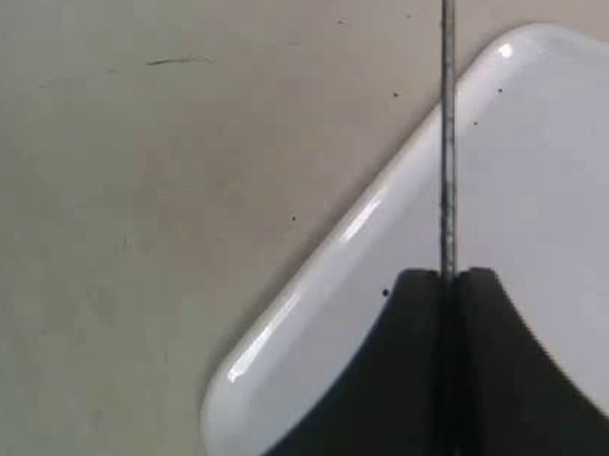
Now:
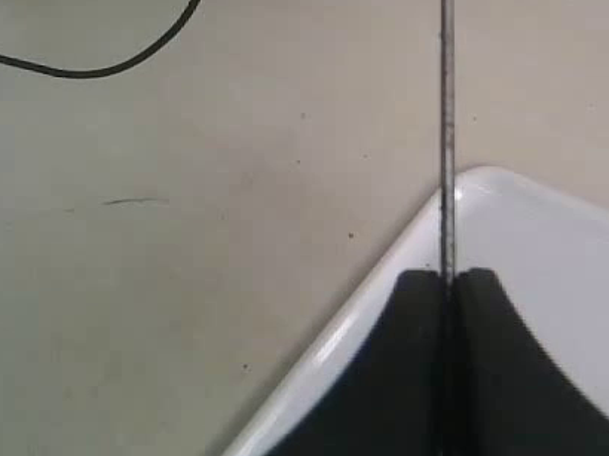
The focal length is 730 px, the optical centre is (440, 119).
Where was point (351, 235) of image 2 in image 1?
[395, 94]
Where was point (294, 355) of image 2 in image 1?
[341, 210]
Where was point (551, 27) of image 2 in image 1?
out of view
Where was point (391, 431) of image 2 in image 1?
on the gripper
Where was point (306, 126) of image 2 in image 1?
out of view
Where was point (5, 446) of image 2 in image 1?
[65, 292]
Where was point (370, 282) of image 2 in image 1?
[416, 140]
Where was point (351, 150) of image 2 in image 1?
[393, 9]
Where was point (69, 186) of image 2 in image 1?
[110, 48]
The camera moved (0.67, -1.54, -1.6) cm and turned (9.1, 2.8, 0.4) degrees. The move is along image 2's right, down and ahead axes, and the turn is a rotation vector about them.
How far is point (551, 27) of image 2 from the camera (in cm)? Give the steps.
In image 1: out of view, so can't triangulate
Estimated depth ≈ 47.5 cm
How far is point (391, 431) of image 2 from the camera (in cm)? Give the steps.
In image 1: it moves with the camera, so can't triangulate
Estimated depth ≈ 7.2 cm
